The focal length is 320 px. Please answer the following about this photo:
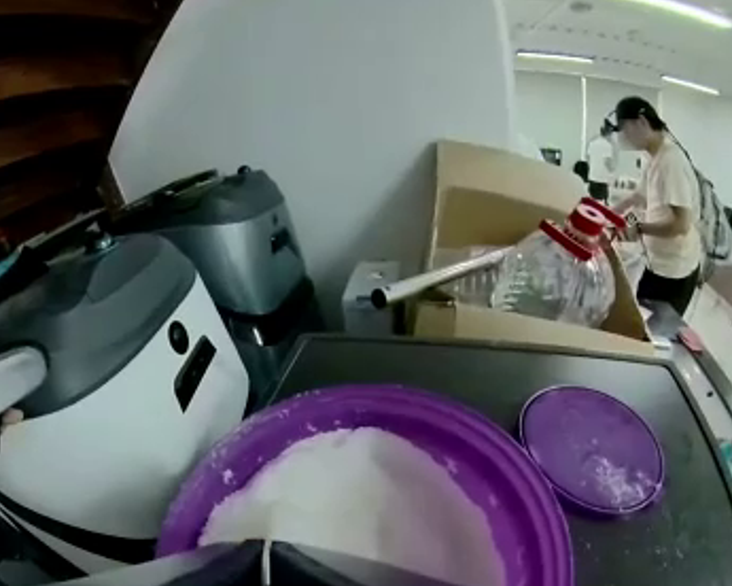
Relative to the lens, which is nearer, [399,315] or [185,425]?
[185,425]

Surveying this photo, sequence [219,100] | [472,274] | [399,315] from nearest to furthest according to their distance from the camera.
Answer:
1. [472,274]
2. [399,315]
3. [219,100]

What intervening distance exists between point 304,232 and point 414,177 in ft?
1.62

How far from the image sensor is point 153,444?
325mm

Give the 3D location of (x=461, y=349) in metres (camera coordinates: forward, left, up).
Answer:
(0.468, -0.138, -0.076)

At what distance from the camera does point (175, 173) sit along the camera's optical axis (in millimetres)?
1305

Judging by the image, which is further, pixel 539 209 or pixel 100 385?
pixel 539 209

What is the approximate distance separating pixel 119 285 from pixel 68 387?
0.15m

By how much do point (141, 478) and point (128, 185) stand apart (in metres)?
1.57

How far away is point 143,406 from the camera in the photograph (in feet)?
1.06

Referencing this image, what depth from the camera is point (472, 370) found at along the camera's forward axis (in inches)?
16.77

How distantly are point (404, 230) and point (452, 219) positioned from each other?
30.1 centimetres

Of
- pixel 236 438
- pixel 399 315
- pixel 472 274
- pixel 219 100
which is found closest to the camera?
pixel 236 438

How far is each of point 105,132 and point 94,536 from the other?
1630 mm

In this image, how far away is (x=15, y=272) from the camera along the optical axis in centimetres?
28.9

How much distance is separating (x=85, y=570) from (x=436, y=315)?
0.87 meters

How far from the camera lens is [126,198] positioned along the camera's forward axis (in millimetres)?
1376

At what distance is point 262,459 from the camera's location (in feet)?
0.46

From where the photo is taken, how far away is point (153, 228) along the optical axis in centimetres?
79.1

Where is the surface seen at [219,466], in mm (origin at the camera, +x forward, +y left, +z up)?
(127, 69, -82)

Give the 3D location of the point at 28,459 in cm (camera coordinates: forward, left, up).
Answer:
(20.2, 38.5, -17.0)

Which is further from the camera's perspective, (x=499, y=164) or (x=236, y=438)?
(x=499, y=164)

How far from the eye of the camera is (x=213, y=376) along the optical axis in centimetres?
50.5
